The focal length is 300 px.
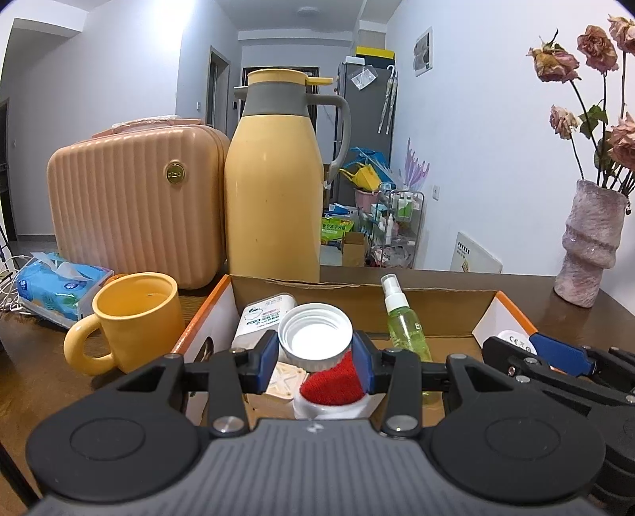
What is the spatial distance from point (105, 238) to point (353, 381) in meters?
0.39

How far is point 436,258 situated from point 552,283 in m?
1.21

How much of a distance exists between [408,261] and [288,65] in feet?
11.81

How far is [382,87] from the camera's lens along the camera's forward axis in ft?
8.13

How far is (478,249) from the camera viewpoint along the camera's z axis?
1196mm

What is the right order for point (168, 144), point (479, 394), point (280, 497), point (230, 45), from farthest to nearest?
point (230, 45) > point (168, 144) > point (479, 394) > point (280, 497)

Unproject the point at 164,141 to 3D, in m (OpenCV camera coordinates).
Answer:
(-0.190, -0.153, 0.313)

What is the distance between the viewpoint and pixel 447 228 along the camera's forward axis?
61.49 inches

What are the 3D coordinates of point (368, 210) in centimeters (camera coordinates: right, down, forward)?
(44.2, -45.5, 246.3)

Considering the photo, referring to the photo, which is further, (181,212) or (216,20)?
(216,20)

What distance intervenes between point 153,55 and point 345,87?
1852 millimetres

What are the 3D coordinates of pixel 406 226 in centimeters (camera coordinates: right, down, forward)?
(61.5, -26.2, 195.7)

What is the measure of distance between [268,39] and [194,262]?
4.68 m

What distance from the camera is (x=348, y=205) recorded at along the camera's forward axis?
297.1 centimetres

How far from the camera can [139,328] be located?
0.750 ft

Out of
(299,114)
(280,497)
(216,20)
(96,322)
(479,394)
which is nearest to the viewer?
(280,497)

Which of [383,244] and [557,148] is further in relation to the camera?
[383,244]

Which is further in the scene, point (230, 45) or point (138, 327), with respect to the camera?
point (230, 45)

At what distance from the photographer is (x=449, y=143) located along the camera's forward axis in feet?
4.93

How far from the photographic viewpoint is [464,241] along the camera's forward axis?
133.8cm

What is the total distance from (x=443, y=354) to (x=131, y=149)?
465 millimetres

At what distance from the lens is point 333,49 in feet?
11.88

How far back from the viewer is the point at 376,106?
2.56 meters
